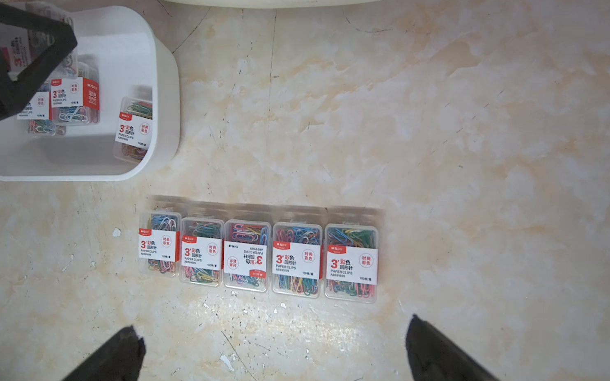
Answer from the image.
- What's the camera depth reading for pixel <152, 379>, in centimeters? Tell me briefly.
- It's 33.8cm away.
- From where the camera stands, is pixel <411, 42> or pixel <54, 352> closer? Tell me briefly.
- Looks like pixel <411, 42>.
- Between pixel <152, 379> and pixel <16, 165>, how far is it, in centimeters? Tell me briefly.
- Around 30.5cm, point to point.
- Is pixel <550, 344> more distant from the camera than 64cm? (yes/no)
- No
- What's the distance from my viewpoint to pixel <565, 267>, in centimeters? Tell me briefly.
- About 28.2cm.
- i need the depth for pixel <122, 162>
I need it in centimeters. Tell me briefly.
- 32.6cm, roughly.
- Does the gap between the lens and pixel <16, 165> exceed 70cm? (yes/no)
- No
